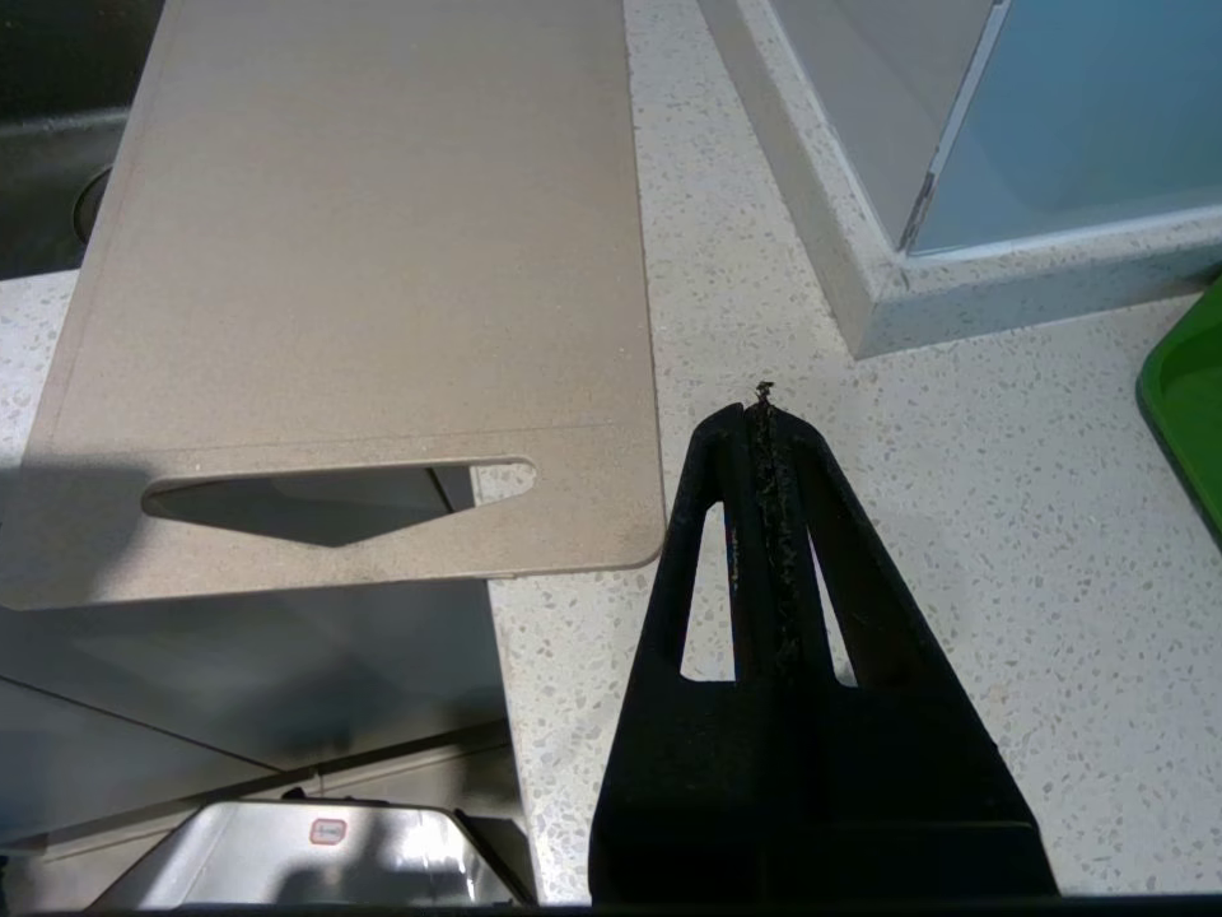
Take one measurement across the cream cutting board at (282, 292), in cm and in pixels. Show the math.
Actual size ~ 25.6 cm
Endpoints: (68, 307), (644, 267)
Size in the image = sqrt((644 - 68)**2 + (307 - 267)**2) = 577 px
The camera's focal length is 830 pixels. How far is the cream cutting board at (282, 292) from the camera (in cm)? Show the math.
Depth = focal length * actual size / size in the image = 830 * 25.6 / 577 = 36.8 cm
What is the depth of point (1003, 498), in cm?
33.8
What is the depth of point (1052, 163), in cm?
30.7
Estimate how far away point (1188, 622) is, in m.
0.316
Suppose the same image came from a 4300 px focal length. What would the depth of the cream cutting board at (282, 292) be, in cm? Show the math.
Depth = focal length * actual size / size in the image = 4300 * 25.6 / 577 = 190.8 cm
